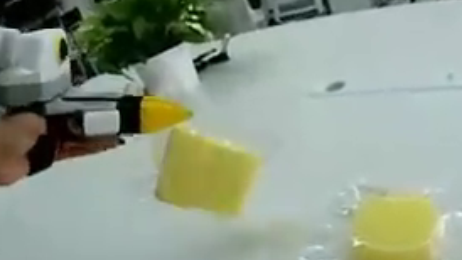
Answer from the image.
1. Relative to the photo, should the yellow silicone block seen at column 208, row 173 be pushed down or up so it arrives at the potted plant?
up
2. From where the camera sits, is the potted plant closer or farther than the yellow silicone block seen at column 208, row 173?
farther
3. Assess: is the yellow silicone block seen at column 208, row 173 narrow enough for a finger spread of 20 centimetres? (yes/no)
yes
